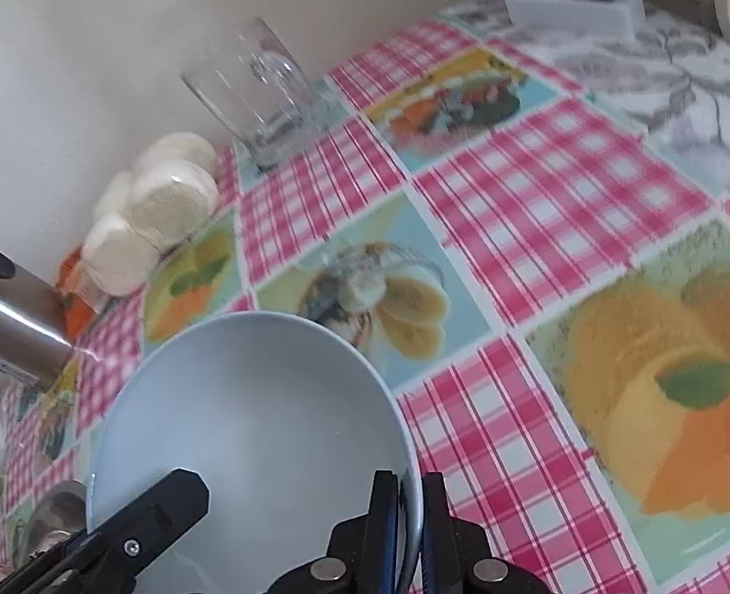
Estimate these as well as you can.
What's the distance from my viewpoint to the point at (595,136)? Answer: About 21.5 centimetres
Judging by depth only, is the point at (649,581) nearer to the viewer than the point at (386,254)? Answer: Yes
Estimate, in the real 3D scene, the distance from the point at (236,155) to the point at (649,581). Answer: About 47.2 centimetres
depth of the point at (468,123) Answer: About 26.9 centimetres
